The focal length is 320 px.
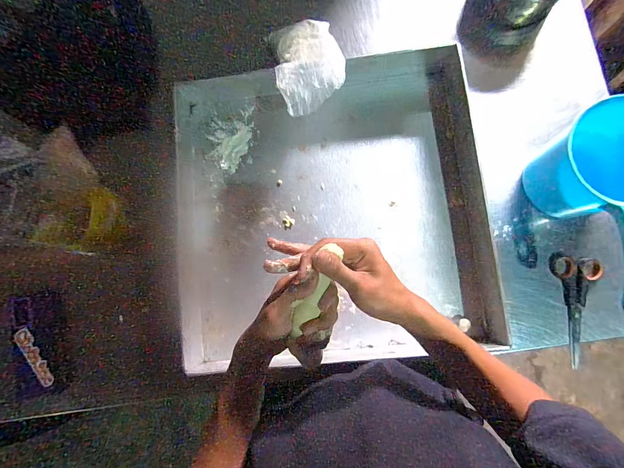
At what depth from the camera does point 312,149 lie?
53.9 cm

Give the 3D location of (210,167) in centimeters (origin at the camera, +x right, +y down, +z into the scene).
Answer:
(-17.4, -11.3, 54.7)

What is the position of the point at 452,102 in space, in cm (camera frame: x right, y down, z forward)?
(21.4, -20.1, 50.0)

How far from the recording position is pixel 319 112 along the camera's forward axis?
52.9cm

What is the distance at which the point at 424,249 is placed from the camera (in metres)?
0.51

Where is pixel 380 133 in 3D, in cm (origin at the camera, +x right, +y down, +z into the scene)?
(11.3, -16.7, 54.0)

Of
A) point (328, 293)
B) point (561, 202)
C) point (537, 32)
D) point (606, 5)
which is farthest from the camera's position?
point (606, 5)

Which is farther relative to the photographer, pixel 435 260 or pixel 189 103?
pixel 189 103

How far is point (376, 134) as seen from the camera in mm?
541

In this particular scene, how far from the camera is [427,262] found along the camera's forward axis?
503 mm

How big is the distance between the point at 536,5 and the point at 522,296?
460 mm

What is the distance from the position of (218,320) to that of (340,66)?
16.43 inches

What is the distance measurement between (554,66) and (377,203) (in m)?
0.36

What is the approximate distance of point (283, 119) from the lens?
1.788ft

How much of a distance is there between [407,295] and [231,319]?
303mm

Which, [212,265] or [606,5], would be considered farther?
[606,5]

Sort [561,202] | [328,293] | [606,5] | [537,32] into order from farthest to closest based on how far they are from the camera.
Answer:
[606,5], [537,32], [561,202], [328,293]

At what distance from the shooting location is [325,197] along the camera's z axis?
0.53m

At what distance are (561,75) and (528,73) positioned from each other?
0.163 ft

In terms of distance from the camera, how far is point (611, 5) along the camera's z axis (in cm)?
115.2

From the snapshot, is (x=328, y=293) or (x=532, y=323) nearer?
(x=328, y=293)

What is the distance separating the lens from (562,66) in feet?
1.74

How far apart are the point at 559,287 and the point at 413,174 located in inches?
10.95
